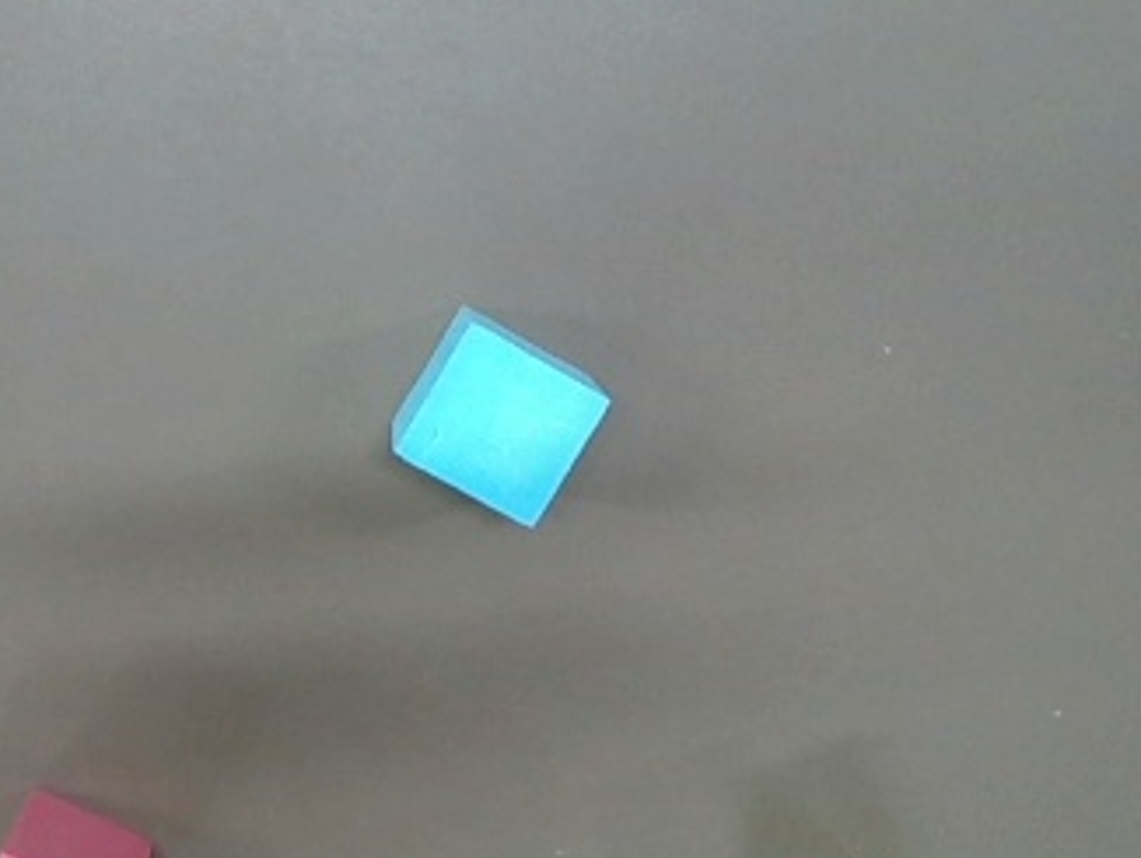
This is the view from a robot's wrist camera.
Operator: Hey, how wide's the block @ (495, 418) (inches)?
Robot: Side to side, the width of the block @ (495, 418) is about 2.6 inches.
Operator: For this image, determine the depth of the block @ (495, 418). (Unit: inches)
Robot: Measured from the camera, the block @ (495, 418) is 20.1 inches away.
